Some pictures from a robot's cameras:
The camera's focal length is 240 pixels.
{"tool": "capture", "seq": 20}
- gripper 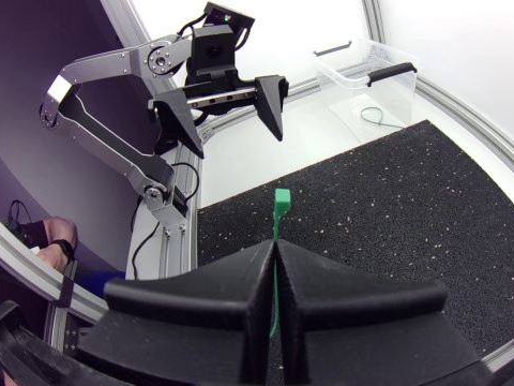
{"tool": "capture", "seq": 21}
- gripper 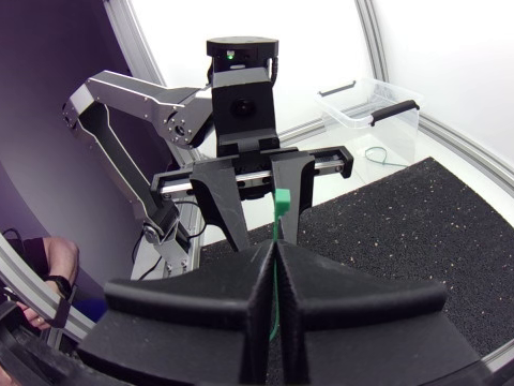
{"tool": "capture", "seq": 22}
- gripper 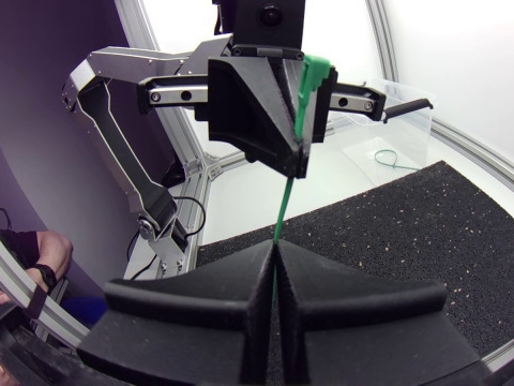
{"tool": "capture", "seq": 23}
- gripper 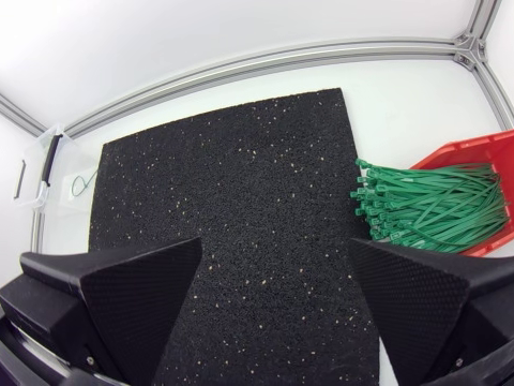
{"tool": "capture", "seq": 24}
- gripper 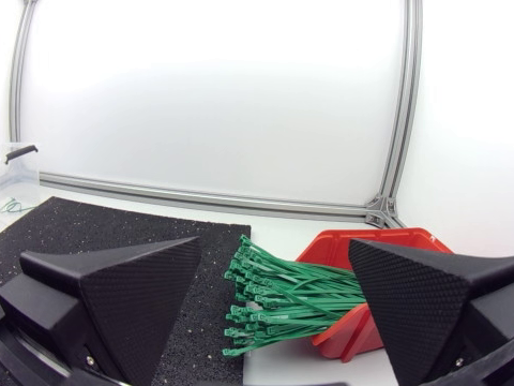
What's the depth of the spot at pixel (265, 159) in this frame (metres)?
~0.621 m
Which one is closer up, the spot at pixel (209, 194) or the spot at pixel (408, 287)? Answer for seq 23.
The spot at pixel (408, 287)
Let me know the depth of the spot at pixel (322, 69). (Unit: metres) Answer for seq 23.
~0.448 m
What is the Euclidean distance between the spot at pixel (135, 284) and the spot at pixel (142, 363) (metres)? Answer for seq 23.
~0.032 m
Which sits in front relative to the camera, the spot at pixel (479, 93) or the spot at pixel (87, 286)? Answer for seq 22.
The spot at pixel (479, 93)
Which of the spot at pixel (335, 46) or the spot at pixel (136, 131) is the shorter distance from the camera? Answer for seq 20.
The spot at pixel (335, 46)
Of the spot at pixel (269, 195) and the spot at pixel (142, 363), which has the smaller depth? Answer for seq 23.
The spot at pixel (142, 363)
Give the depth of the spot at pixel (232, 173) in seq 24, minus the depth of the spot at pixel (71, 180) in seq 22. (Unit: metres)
-0.675 m
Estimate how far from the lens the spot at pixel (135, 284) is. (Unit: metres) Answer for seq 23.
~0.069 m
